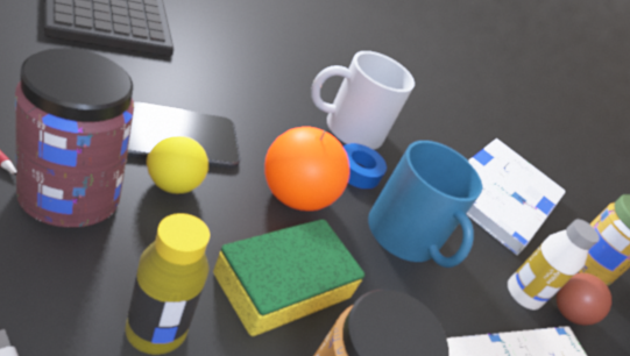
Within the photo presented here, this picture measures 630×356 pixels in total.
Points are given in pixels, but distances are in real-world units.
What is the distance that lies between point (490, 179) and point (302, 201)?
0.303 m

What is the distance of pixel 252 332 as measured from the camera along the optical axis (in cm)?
42.3

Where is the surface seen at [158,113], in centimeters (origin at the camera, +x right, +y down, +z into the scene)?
(-15.8, -6.5, 57.5)

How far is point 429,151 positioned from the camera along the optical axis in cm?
56.2

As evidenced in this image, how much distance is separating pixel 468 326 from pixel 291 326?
0.184 metres

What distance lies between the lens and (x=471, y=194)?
21.36 inches

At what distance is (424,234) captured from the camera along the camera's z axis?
0.526m

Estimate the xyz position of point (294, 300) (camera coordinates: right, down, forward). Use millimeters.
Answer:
(-16, 97, 422)

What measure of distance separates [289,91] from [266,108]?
6.1 centimetres

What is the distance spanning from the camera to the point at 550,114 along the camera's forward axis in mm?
973

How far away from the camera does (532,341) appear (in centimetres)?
49.6

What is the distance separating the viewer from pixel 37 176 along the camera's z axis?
0.409 m

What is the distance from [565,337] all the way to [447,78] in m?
0.526

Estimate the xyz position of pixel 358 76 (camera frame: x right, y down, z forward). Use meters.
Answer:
(0.050, -0.117, 0.624)

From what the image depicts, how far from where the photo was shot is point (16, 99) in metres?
0.386

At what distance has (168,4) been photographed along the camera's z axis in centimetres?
76.1
